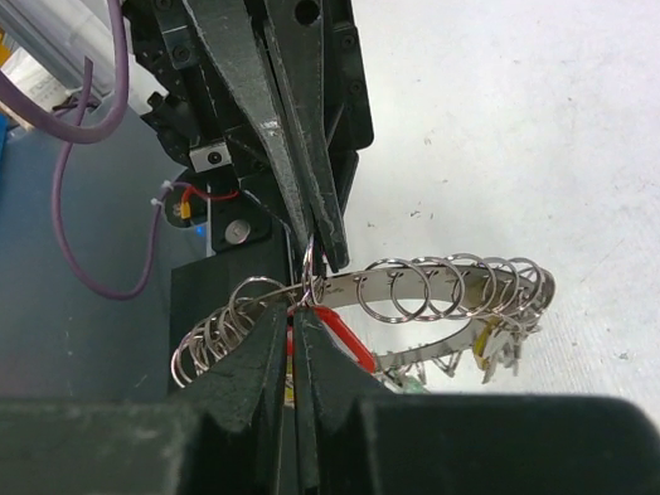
So how far is the surface at x=295, y=185 from the surface at x=537, y=126? Answer in a sentence. -> I get 38.6 cm.
Of the two, the surface at x=537, y=126 and the surface at x=275, y=343, which one is farther back? Answer in a sentence. -> My answer is the surface at x=537, y=126.
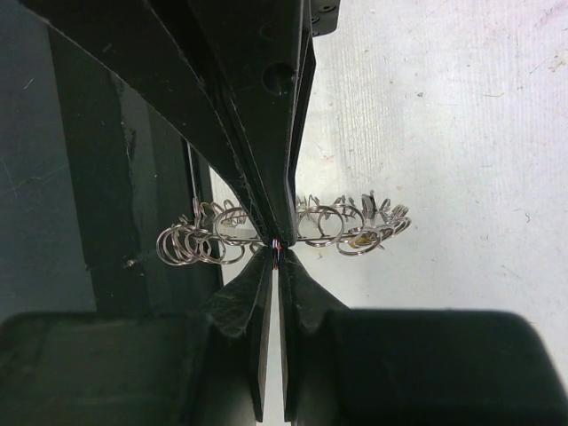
So how far is the surface at x=552, y=337 from the surface at x=333, y=68? Answer in a sentence. -> I get 35.2 cm.
Of the two, the surface at x=210, y=169 and the surface at x=215, y=118, which one is farther back? Answer in a sentence. -> My answer is the surface at x=210, y=169.
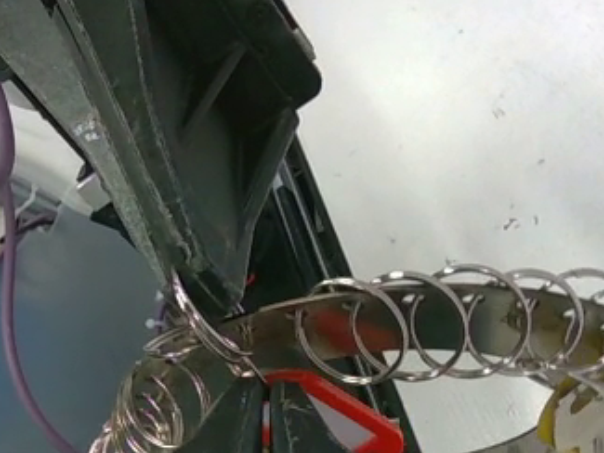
So how far is the surface at x=114, y=156 from the surface at x=445, y=123? Answer in a sentence. -> I get 39.4 cm.
Of the two, the surface at x=489, y=322 and the surface at x=445, y=123, which one is farther back? Answer in a sentence. -> My answer is the surface at x=445, y=123.
